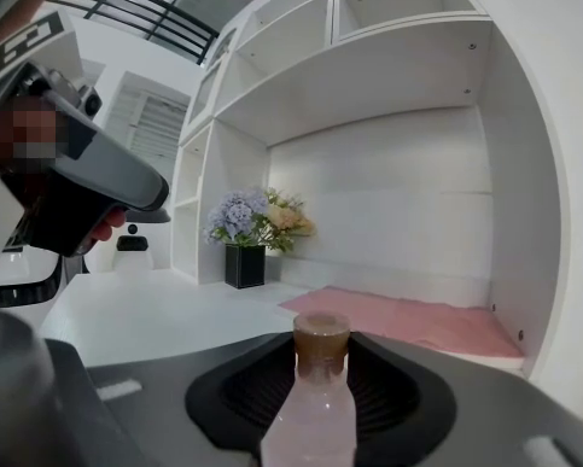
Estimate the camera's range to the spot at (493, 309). Looks like 7.6 inches.
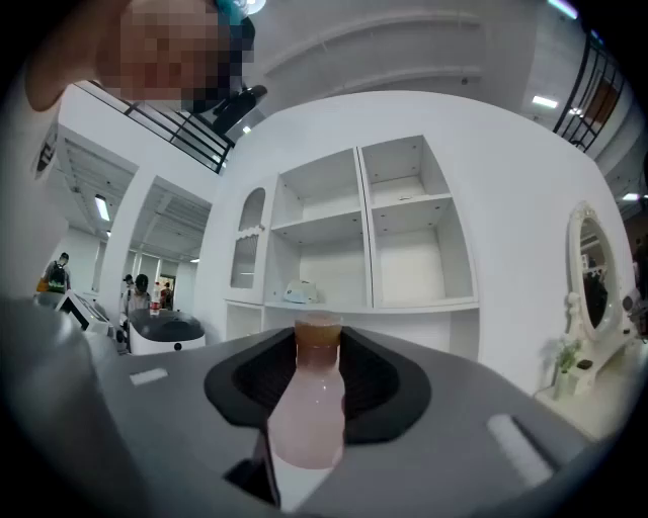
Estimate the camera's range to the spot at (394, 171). Looks like 25.6 inches.
